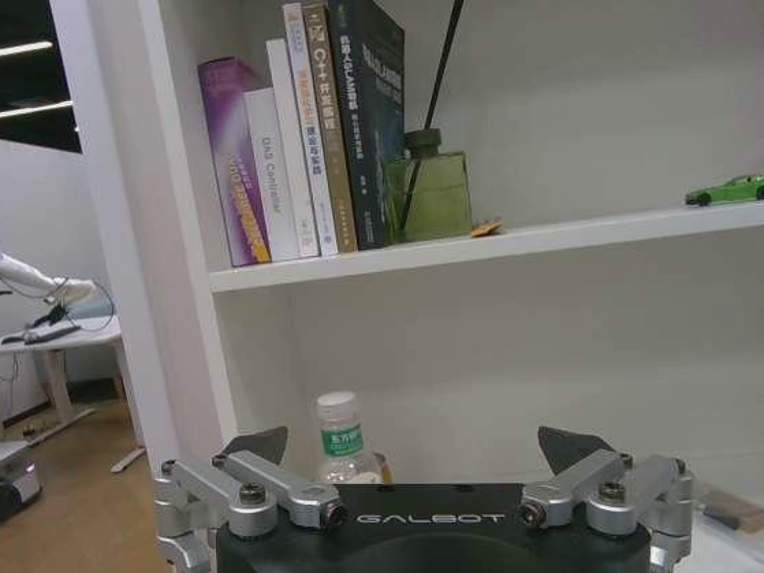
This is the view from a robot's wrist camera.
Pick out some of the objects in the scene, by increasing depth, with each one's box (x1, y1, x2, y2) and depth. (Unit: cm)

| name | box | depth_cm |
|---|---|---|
| book | [303, 3, 358, 253] | 50.3 |
| book | [283, 3, 338, 256] | 50.4 |
| small orange object | [470, 217, 503, 238] | 51.1 |
| book | [198, 57, 271, 267] | 52.8 |
| book | [246, 88, 299, 261] | 53.2 |
| book | [267, 40, 320, 257] | 53.4 |
| clear plastic bottle | [317, 391, 383, 484] | 54.3 |
| green glass diffuser bottle | [385, 129, 472, 242] | 58.0 |

